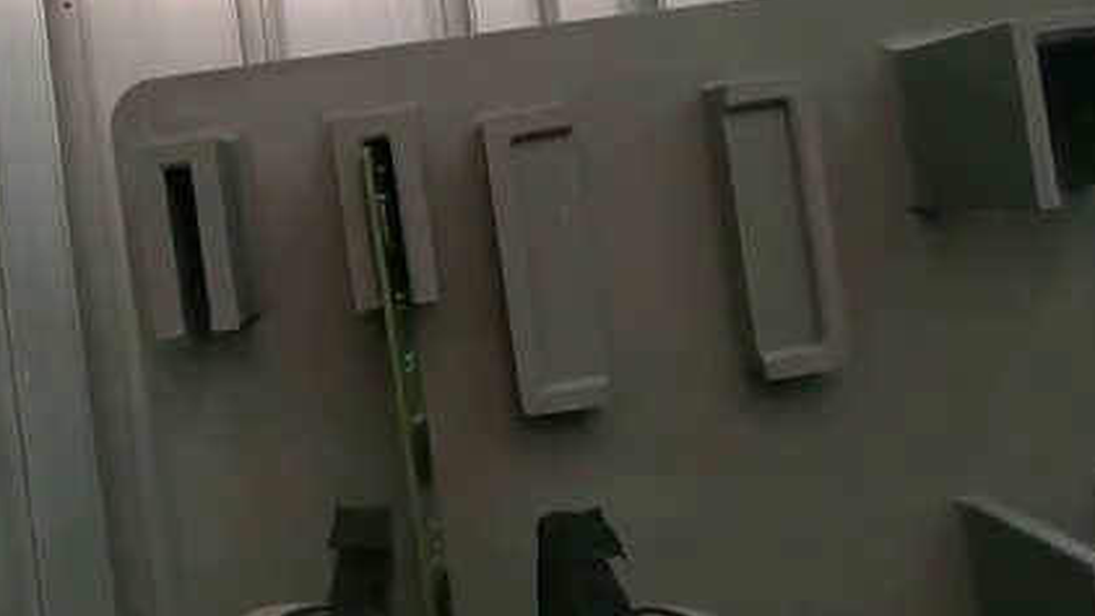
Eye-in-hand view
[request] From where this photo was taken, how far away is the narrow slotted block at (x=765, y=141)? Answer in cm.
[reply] Maybe 20.1 cm.
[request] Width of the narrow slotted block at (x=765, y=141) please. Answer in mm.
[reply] About 19 mm across.
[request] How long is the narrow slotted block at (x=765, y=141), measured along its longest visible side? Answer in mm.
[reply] It's 57 mm long.
